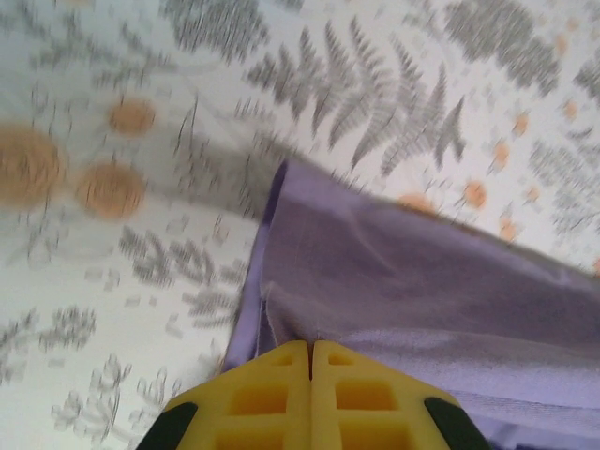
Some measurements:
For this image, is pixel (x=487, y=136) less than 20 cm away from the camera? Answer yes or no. no
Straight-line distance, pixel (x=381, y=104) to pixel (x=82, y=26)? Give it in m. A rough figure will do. 0.17 m
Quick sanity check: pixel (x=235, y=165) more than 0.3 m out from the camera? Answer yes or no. no
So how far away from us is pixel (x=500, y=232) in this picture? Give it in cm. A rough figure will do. 26 cm
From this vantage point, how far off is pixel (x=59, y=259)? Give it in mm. 164 mm
